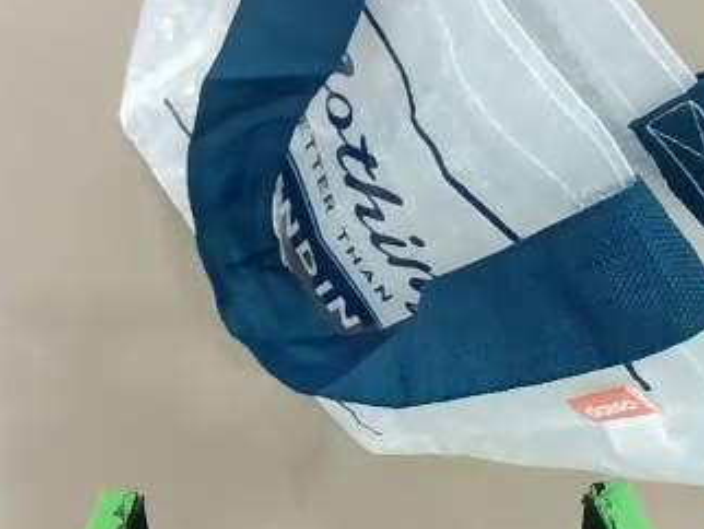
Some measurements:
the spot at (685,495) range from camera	18.5 in
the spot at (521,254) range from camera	7.9 in
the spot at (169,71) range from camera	15.4 in
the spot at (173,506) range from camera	16.8 in
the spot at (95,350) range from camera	16.8 in
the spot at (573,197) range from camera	7.2 in
